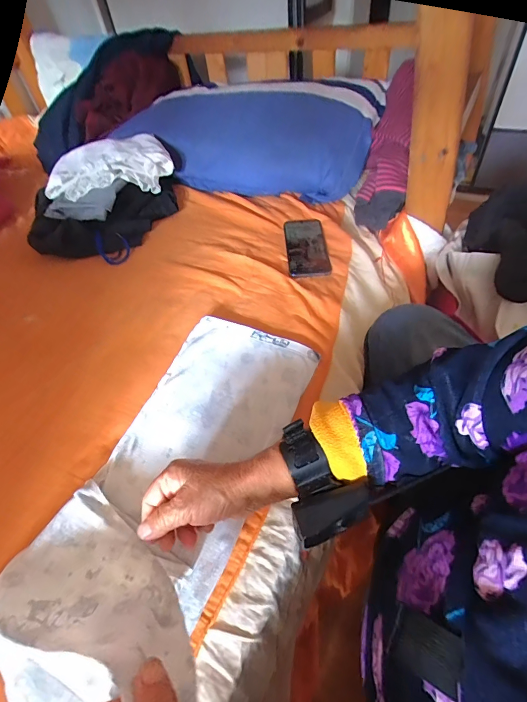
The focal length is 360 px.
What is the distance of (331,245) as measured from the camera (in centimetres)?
70.2

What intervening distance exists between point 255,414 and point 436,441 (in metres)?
0.227

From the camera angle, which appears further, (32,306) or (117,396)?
(32,306)

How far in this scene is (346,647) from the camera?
1.860 feet

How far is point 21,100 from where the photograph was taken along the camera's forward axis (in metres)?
1.396

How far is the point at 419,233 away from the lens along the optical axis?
0.627 metres

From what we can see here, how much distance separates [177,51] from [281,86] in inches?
19.50

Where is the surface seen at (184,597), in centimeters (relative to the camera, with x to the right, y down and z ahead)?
(-7.4, 23.1, 33.6)

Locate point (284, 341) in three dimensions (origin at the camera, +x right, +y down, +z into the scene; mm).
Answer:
(31, -14, 533)

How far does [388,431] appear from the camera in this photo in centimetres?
31.4

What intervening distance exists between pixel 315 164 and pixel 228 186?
0.225 metres

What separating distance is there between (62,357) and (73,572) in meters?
0.317

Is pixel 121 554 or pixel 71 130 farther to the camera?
pixel 71 130

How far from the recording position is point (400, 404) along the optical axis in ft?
1.034

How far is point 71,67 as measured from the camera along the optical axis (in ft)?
4.244

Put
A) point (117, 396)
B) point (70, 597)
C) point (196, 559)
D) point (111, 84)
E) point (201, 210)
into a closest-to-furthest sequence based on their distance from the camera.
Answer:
point (70, 597) < point (196, 559) < point (117, 396) < point (201, 210) < point (111, 84)

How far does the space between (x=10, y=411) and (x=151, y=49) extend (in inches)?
46.33

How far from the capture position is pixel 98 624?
0.288m

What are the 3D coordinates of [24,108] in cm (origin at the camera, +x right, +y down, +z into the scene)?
(-93.9, -95.5, 140.8)

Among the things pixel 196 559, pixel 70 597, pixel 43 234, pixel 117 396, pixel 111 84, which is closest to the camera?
pixel 70 597

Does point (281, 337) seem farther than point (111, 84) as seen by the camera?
No

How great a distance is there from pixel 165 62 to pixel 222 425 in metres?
1.225

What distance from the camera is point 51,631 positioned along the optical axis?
0.285 meters
